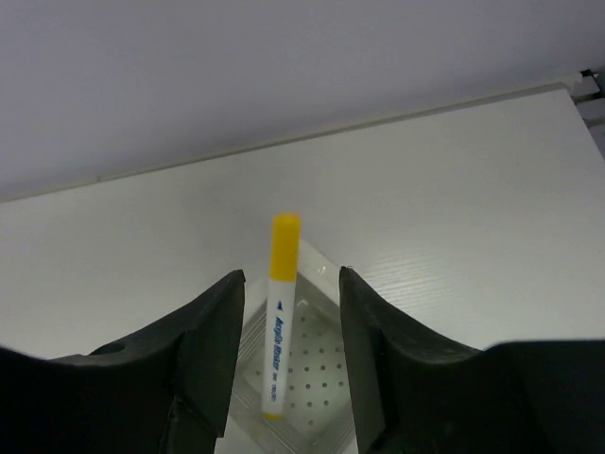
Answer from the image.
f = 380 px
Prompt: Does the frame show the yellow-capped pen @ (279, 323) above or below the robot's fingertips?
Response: below

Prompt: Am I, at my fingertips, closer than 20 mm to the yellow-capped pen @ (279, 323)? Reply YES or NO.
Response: NO

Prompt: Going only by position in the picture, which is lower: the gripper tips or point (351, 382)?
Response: point (351, 382)

